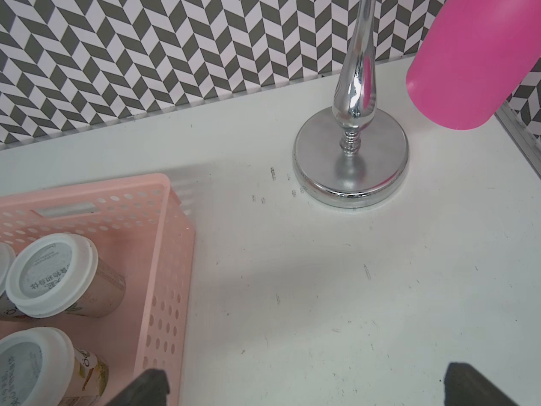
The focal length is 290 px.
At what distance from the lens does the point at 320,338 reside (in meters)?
0.28

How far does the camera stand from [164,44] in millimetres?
419

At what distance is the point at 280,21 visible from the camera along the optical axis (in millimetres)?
411

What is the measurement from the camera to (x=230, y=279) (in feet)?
1.04

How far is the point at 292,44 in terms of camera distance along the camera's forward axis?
43.7 cm

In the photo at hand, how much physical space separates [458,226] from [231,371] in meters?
0.28

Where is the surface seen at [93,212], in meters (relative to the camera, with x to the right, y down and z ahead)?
(-0.191, 0.010, 0.321)

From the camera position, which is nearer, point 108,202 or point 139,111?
point 108,202

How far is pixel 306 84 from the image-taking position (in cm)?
45.5

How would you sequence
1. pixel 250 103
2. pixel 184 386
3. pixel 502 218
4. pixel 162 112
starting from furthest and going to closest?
pixel 162 112
pixel 250 103
pixel 502 218
pixel 184 386

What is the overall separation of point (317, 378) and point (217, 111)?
1.201 feet

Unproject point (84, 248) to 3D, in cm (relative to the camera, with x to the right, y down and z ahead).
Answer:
(-17.4, 4.1, 28.0)

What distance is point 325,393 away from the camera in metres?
0.25

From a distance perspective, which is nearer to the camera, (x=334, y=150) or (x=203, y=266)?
(x=203, y=266)

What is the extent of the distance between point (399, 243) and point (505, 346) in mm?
125

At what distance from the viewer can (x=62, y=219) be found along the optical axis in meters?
0.33

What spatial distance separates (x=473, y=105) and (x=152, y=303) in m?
0.29

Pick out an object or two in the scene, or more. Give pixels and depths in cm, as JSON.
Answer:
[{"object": "basket", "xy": [156, 286], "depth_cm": 24.8}, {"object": "chrome stand", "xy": [351, 166], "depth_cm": 34.3}]
